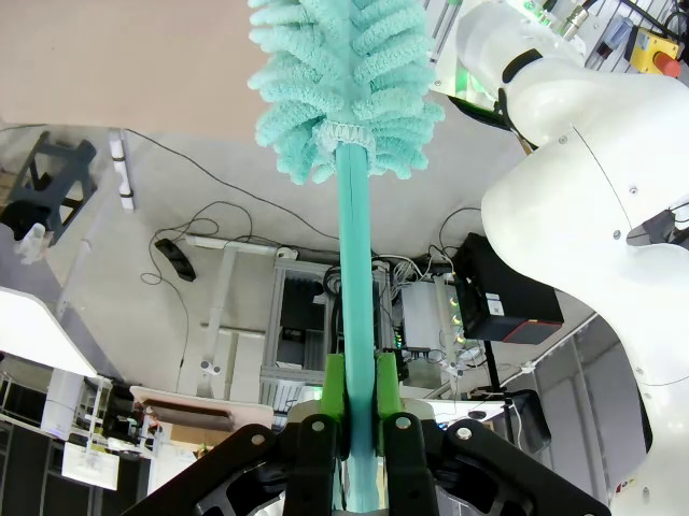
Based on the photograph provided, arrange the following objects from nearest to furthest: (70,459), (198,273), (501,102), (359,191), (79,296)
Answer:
(359,191) < (501,102) < (198,273) < (79,296) < (70,459)

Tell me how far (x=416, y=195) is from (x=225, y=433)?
4.633ft

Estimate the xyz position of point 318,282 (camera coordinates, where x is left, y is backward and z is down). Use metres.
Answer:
(0.160, -1.963, 0.086)

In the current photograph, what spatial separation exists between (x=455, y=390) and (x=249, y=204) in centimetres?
132.2

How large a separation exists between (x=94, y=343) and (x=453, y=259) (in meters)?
3.31

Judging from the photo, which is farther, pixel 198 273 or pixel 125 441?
pixel 125 441

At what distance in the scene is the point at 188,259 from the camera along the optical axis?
2.15 metres

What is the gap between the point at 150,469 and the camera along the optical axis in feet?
16.34

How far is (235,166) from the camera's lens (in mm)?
1626

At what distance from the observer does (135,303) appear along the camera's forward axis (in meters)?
2.56

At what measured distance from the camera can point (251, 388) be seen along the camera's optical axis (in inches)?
132.62

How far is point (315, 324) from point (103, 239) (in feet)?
4.48

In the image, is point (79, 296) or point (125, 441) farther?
point (125, 441)

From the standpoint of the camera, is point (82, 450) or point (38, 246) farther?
point (82, 450)

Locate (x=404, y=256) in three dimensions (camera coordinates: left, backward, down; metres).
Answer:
(-0.289, -2.071, -0.046)

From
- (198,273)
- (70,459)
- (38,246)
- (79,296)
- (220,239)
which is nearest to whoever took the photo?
(38,246)

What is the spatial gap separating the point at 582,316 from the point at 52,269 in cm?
401.5

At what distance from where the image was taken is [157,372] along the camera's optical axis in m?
3.65

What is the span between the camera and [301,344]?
2.32 meters

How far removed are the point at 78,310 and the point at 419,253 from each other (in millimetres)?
2698

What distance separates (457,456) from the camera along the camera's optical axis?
94mm

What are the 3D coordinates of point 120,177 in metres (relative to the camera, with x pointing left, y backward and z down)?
(1.106, -1.623, -0.420)

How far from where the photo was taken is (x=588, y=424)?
2.56 meters
